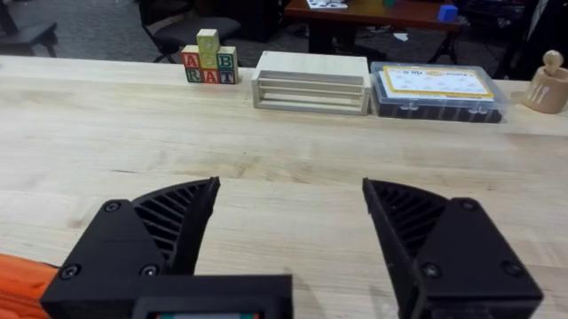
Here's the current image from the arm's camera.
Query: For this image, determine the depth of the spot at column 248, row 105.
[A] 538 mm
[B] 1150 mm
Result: A
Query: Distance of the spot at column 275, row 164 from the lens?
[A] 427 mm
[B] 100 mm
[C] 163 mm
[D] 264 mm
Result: A
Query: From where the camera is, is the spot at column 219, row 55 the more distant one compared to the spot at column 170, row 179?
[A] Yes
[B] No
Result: A
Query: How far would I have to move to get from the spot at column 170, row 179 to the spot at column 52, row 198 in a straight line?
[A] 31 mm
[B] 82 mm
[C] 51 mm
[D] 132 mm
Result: D
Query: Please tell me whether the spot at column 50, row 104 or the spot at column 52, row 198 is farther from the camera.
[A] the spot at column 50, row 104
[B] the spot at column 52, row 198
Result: A
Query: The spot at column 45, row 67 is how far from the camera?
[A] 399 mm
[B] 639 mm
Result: B
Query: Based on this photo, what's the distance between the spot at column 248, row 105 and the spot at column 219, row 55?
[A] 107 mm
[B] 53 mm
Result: A
